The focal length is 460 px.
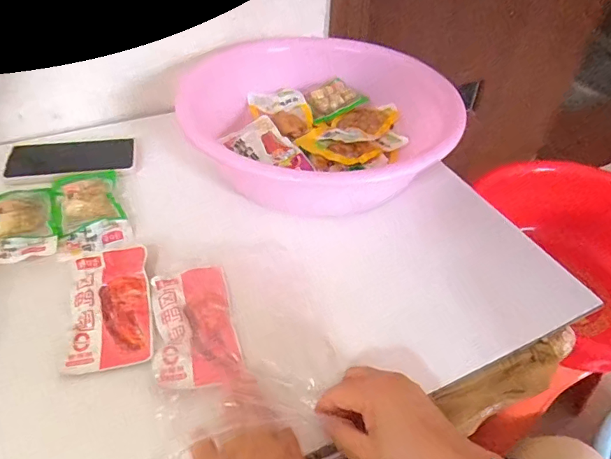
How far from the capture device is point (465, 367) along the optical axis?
43.1 centimetres

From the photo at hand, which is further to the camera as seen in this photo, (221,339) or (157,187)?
(157,187)

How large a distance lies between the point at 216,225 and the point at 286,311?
0.139 meters

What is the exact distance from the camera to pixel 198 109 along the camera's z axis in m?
0.601

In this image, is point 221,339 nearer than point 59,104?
Yes

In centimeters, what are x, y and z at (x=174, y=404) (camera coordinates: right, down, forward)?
(-10.8, 14.3, 38.0)

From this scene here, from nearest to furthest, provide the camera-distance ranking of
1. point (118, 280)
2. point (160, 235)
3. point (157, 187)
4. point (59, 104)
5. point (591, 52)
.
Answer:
1. point (118, 280)
2. point (160, 235)
3. point (157, 187)
4. point (59, 104)
5. point (591, 52)

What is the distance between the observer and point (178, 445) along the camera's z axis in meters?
0.349

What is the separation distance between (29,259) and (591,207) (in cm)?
81.9

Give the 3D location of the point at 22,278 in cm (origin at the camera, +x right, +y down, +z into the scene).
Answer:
(-28.8, 5.0, 47.0)

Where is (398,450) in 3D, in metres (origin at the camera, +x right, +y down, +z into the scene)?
(0.064, 0.151, 0.317)

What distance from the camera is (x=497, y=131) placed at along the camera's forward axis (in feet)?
4.615

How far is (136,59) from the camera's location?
689mm

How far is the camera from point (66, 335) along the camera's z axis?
0.431m

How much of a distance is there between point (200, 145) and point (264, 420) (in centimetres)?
28.8

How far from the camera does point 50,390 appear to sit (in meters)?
0.391

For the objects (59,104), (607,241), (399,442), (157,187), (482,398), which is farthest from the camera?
(607,241)

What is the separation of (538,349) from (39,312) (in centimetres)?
48.9

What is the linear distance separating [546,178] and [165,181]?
62.5 centimetres

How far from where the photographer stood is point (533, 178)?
801 mm

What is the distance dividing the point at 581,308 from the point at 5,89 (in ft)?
2.433

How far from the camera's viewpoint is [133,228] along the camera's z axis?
0.536m
